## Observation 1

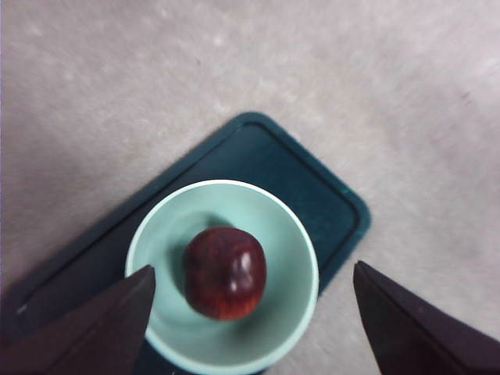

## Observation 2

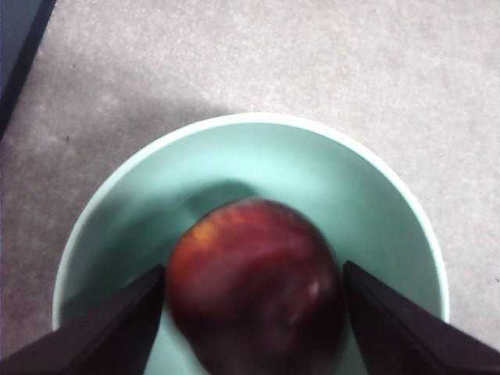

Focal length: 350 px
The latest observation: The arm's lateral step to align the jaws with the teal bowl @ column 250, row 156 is 0.3 centimetres left.
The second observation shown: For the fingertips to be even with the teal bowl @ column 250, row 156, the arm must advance 2.8 centimetres.
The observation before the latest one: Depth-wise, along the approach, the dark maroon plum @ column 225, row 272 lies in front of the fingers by 9.1 centimetres.
